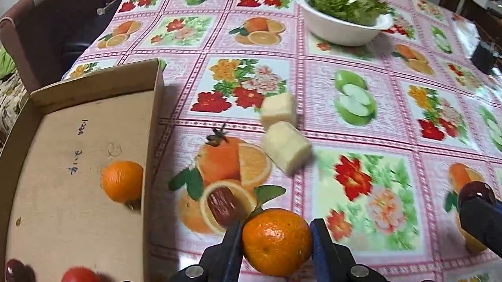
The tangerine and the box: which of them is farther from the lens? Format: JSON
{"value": "box"}
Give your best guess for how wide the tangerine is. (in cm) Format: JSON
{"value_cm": 3.2}
